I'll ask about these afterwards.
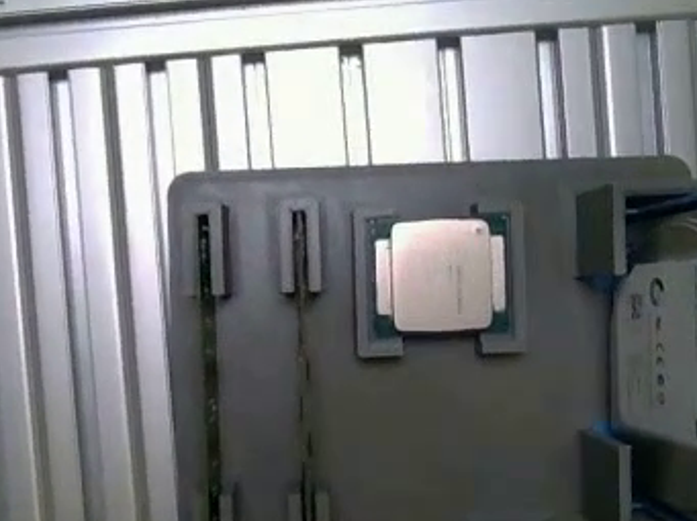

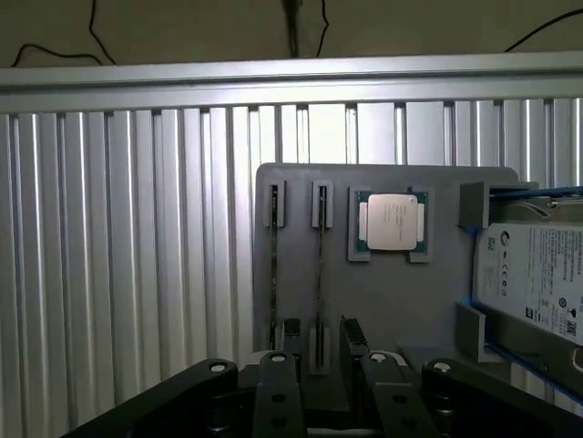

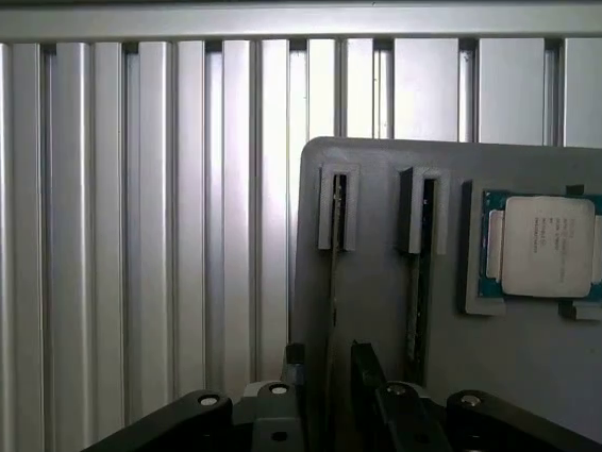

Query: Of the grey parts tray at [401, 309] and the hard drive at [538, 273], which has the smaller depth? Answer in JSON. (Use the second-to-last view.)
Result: {"value": "hard drive"}
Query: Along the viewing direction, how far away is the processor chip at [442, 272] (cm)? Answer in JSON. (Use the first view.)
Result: {"value_cm": 30.8}
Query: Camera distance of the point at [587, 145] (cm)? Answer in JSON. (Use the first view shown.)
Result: {"value_cm": 33.6}
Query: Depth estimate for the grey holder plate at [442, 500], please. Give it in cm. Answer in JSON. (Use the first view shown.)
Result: {"value_cm": 31.7}
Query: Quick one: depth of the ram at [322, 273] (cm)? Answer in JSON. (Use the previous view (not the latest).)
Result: {"value_cm": 28.4}
